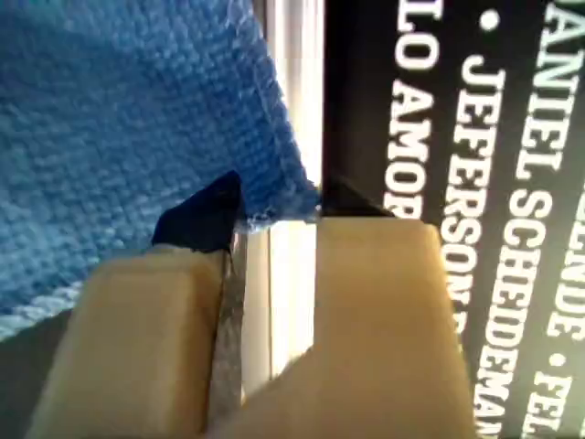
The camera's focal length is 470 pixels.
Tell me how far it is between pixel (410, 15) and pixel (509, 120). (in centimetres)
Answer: 9.5 centimetres.
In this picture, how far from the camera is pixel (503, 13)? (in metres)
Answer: 0.286 metres.
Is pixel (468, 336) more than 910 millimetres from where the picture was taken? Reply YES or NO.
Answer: NO.
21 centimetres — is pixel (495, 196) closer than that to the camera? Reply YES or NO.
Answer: NO.
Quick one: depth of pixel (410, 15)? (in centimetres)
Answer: 30.0 centimetres.
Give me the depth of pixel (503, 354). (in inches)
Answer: 14.6 inches.
